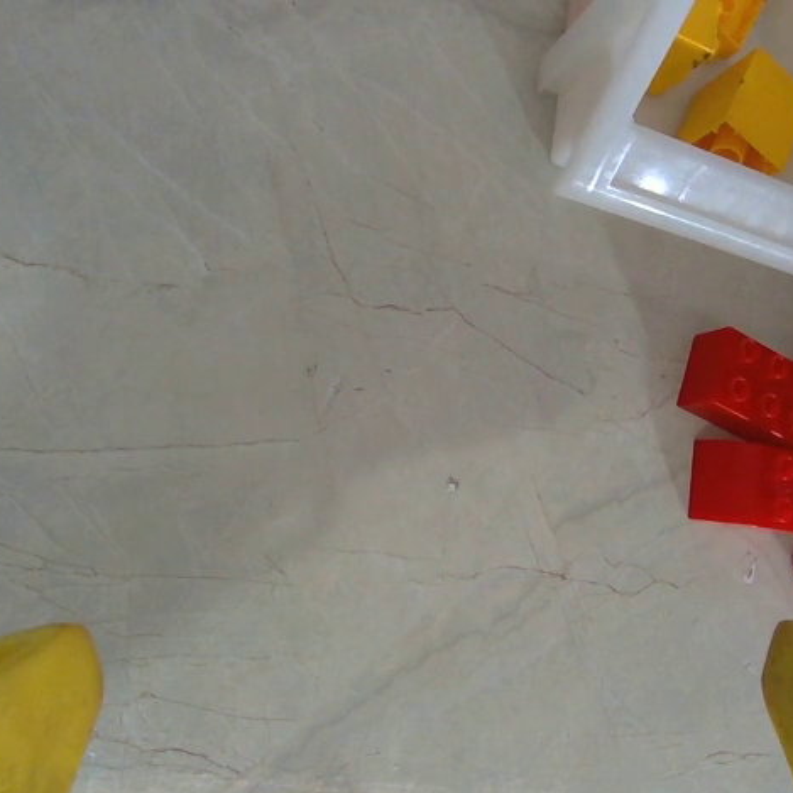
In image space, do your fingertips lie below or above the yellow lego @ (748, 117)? below
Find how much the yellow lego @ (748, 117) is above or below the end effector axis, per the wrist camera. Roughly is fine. up by 6 centimetres
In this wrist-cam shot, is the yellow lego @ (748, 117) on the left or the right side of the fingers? right
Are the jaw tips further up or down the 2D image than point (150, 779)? up
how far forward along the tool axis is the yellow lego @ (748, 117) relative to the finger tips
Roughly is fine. 20 centimetres
